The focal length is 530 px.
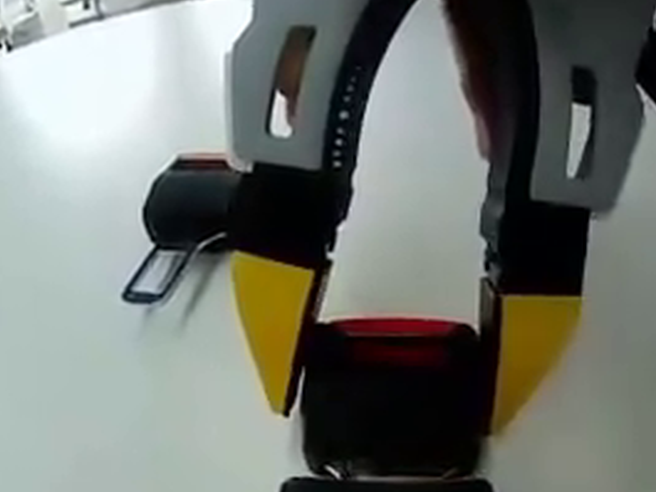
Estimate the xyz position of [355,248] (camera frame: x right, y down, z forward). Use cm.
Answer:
(1.1, 0.1, 20.9)

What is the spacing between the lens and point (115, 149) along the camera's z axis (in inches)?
11.90

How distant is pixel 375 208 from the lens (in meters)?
0.228

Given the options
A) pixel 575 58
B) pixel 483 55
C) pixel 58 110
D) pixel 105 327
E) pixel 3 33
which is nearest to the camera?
pixel 575 58

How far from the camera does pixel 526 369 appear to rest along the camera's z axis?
12.7cm

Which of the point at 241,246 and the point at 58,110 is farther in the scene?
the point at 58,110

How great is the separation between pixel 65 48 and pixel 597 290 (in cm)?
62.2

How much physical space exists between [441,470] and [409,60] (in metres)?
0.318

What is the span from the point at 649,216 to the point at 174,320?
219mm

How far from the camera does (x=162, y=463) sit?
14.3cm

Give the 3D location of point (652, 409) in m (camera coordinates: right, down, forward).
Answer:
(0.108, 0.048, 0.144)

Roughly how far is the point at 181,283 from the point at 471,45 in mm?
135

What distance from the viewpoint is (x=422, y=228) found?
0.216 m

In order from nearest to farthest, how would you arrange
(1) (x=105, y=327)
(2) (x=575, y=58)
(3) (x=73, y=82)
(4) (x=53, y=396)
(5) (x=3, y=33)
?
(2) (x=575, y=58) → (4) (x=53, y=396) → (1) (x=105, y=327) → (3) (x=73, y=82) → (5) (x=3, y=33)

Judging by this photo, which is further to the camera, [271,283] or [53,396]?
[53,396]

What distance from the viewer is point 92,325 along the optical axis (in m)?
0.191

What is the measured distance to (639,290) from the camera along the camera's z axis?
0.185 meters

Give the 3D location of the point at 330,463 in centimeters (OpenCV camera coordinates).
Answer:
(0.0, 5.7, 13.0)

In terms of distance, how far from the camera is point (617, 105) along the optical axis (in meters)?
0.112

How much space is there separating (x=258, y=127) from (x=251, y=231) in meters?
0.026

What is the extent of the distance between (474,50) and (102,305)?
0.163 m

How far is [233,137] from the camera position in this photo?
0.409 ft

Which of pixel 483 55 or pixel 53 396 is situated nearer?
pixel 483 55
